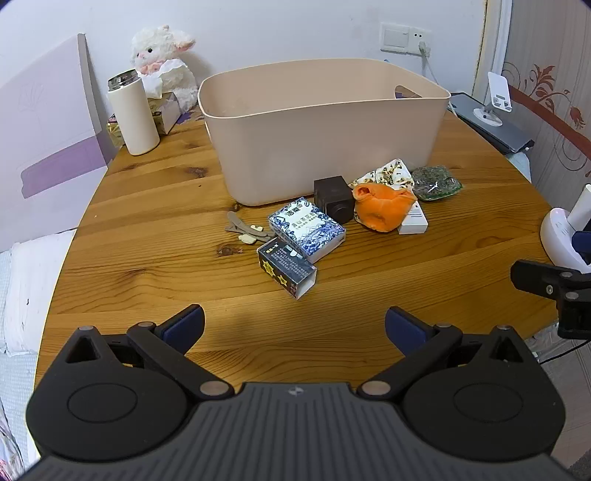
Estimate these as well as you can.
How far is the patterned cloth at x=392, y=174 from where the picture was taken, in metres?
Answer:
0.292
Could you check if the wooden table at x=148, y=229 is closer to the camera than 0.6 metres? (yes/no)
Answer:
Yes.
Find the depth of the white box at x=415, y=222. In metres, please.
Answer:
0.270
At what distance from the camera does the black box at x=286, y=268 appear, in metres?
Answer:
0.228
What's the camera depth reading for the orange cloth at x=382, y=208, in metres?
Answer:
0.255
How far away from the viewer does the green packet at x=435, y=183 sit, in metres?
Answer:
0.296
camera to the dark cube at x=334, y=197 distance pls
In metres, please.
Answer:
0.274
